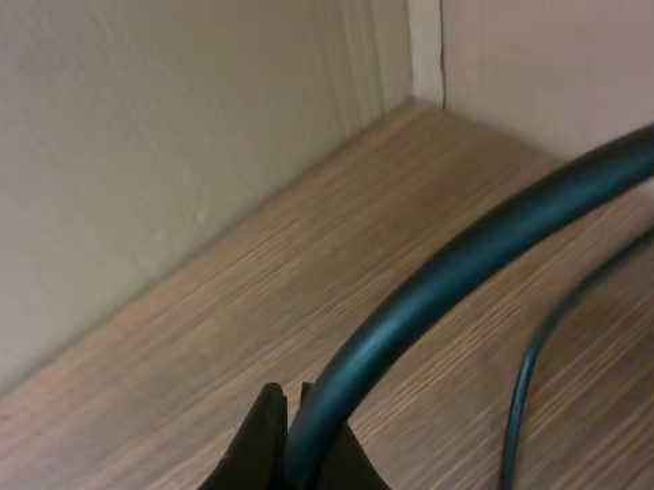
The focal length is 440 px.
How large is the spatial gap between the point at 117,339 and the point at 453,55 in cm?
32.3

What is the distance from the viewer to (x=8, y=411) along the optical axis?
291 millimetres

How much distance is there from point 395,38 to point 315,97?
79 mm

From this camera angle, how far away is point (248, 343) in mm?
280

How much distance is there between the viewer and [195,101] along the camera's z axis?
0.912 feet

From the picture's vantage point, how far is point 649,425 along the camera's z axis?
207 mm

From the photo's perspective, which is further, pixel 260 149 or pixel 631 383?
pixel 260 149

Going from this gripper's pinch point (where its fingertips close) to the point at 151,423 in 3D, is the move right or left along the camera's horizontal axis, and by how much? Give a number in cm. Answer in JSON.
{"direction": "left", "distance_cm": 10.0}

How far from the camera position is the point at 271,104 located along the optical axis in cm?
31.3

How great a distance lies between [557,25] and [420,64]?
12.0 cm

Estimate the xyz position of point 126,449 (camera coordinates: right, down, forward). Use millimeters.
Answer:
(-120, 123, 255)

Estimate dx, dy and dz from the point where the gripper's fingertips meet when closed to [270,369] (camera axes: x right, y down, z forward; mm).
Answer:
(-28, 41, 171)

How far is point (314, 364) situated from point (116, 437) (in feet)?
0.427

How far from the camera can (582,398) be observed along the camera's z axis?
219 mm

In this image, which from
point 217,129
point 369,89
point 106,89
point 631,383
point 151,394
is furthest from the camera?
point 369,89

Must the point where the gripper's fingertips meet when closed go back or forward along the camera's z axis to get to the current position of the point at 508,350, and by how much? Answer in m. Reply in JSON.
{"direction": "forward", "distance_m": 0.146}

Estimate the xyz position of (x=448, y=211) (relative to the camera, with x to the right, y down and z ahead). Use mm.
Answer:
(83, -23, 307)

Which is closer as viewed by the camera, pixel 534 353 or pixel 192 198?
pixel 534 353

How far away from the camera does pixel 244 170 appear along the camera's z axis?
0.332m

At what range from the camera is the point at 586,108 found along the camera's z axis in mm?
278

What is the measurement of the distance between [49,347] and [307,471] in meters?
0.324

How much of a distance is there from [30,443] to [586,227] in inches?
14.76

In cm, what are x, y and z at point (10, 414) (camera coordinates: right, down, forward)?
(-21.9, 11.8, 28.9)

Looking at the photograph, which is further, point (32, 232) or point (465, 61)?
point (465, 61)

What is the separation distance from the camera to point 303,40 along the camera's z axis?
299 millimetres

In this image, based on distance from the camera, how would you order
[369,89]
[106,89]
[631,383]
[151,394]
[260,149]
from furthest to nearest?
[369,89]
[260,149]
[151,394]
[106,89]
[631,383]

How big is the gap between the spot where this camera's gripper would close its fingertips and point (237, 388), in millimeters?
183
